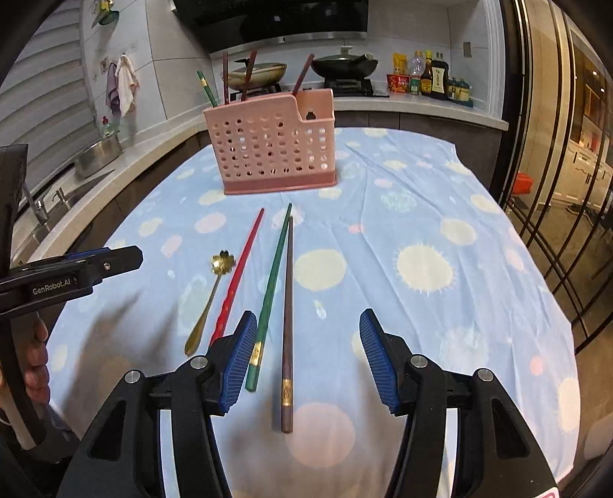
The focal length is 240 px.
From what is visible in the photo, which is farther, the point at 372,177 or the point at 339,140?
the point at 339,140

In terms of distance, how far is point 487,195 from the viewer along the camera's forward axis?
1.017 ft

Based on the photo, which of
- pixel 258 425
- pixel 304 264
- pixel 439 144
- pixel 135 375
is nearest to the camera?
pixel 135 375

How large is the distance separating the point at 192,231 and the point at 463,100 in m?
1.277

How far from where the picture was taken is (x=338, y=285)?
215 mm

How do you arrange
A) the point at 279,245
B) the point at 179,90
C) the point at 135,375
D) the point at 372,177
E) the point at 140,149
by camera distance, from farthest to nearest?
the point at 179,90
the point at 140,149
the point at 372,177
the point at 279,245
the point at 135,375

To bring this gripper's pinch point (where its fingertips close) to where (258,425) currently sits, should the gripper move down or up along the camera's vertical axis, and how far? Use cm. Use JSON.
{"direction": "down", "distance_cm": 7.9}

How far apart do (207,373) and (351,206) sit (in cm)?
27.1

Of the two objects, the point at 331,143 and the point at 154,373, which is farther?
the point at 331,143

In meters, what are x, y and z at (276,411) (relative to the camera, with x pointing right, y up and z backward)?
(-0.022, -0.107, -0.139)

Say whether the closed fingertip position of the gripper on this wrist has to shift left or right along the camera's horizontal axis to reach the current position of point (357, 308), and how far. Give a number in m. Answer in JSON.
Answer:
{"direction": "right", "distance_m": 0.040}

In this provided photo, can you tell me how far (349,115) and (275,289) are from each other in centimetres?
77.8

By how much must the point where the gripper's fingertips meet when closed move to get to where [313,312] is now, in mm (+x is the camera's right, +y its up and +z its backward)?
(4, -10, -68)

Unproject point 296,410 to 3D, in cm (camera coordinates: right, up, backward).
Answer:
(-0.8, -10.5, -13.9)

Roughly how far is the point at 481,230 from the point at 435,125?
71.9cm

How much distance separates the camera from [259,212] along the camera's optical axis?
0.313m

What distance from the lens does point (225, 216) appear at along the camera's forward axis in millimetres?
314

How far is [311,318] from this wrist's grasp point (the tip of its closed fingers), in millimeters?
65

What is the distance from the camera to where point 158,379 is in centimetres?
6.8

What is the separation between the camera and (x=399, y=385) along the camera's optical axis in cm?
6.8

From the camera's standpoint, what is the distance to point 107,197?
411 mm

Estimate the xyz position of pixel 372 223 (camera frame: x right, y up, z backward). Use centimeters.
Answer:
(7.7, 4.1, -27.4)

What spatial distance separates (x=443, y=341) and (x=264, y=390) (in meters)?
0.143

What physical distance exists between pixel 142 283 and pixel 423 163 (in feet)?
1.655

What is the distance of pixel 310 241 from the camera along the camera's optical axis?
0.858 feet

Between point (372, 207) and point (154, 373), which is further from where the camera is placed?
point (372, 207)

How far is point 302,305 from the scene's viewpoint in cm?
20.3
